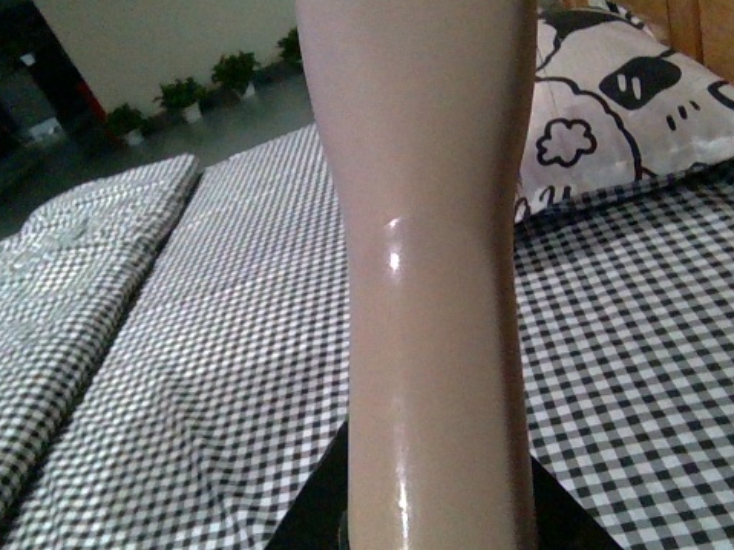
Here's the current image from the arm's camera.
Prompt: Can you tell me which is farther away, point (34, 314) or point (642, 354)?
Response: point (34, 314)

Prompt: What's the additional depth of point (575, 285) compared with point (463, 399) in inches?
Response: 25.4 in

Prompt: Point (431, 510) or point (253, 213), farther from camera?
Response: point (253, 213)

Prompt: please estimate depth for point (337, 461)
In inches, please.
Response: 3.3 in

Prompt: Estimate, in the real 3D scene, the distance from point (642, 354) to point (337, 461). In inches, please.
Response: 23.0 in

